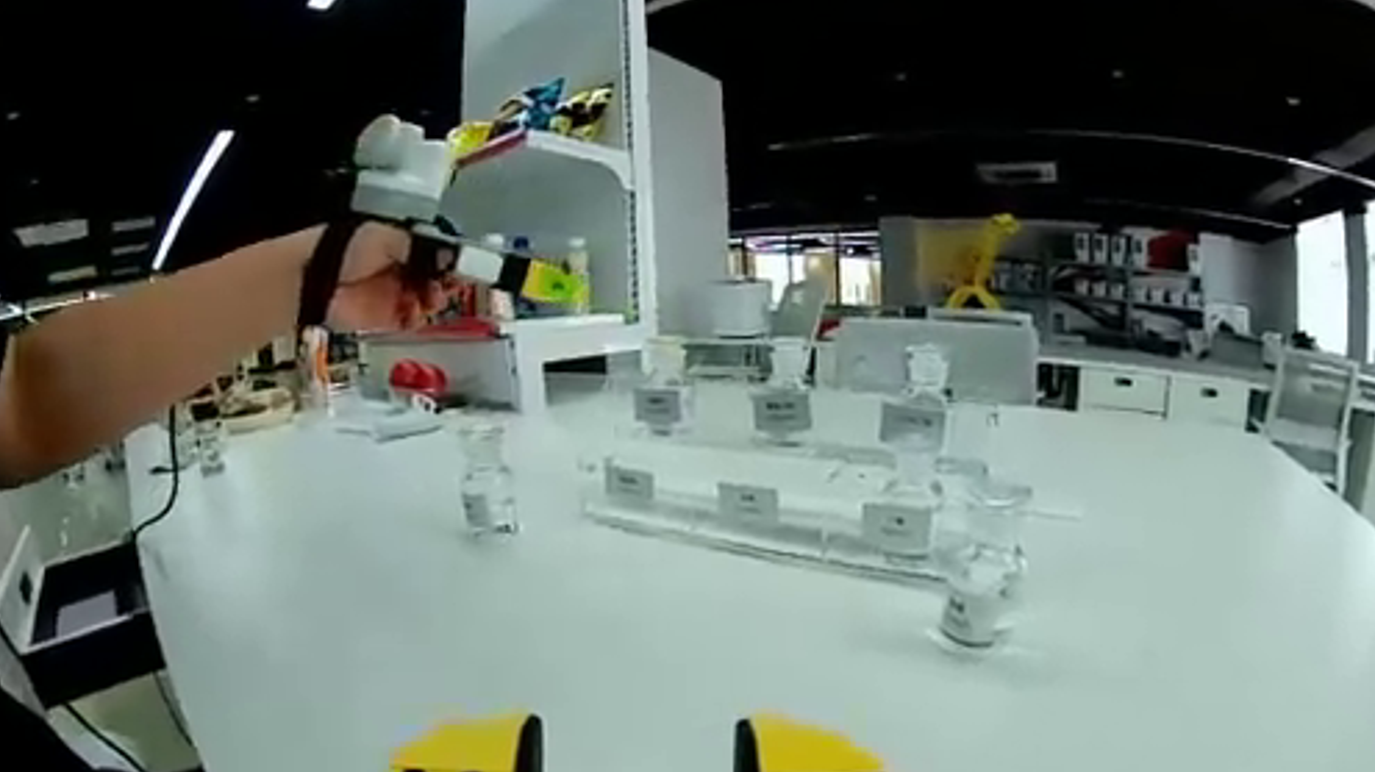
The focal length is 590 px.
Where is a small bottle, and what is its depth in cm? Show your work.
Location: (490, 504)
Endpoints: (479, 423), (492, 530)
Size in the image = sqrt((492 - 479)^2 + (530 - 423)^2) = 108 px
Real size: about 9.0 cm
Distance from the camera = focal length * real size / size in the image = 590 * 9.0 / 108 = 49.2 cm
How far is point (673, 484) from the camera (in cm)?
47.1
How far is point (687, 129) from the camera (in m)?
3.287
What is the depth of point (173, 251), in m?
4.901
